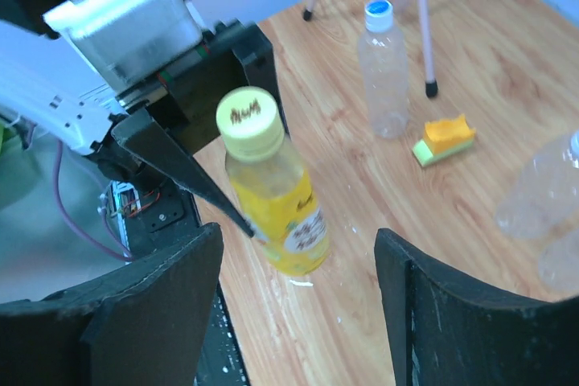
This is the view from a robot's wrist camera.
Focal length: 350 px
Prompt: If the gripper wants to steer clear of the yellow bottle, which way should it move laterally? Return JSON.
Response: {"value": "right"}

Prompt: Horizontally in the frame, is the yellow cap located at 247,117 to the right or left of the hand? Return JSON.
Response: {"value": "left"}

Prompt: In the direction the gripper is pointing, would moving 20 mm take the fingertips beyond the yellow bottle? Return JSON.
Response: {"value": false}

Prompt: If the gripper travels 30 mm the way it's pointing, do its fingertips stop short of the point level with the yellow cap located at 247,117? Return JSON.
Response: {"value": true}

